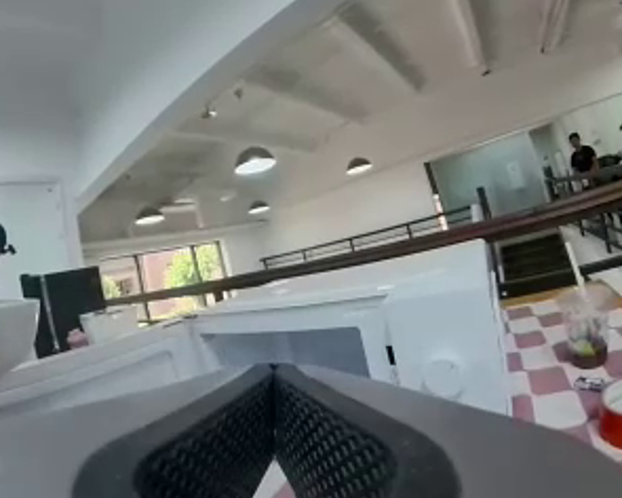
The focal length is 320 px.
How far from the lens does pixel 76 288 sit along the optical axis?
1.65 metres

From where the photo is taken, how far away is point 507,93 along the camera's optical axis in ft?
14.71

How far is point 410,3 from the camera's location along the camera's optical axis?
3.19 meters

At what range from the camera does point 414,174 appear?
5241 millimetres

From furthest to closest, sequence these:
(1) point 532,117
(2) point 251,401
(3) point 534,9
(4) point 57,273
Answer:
(1) point 532,117, (3) point 534,9, (4) point 57,273, (2) point 251,401

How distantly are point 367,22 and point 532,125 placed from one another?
3.13m

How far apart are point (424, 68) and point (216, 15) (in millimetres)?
4459

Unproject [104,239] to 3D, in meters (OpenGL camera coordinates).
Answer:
(-3.348, 0.077, -4.584)

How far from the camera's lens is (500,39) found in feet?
13.11

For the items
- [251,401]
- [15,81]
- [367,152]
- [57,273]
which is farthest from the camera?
[367,152]

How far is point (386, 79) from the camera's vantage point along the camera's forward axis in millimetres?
4807

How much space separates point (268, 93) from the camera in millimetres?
4199

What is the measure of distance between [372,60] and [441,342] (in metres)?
4.84

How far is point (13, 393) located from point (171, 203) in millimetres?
5343

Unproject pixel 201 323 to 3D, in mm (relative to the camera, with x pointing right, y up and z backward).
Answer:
(-173, -123, -493)

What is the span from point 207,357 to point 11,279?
3.34 metres

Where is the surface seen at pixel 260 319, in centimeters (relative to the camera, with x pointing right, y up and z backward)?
(-6.7, -9.6, -42.8)

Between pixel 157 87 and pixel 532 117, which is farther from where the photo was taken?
pixel 532 117

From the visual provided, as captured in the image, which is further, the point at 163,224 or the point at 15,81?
the point at 163,224

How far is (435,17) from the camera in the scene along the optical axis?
352.3 centimetres

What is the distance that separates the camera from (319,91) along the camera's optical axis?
15.984ft

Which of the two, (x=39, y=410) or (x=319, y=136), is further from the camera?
(x=319, y=136)

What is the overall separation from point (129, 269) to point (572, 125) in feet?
25.11
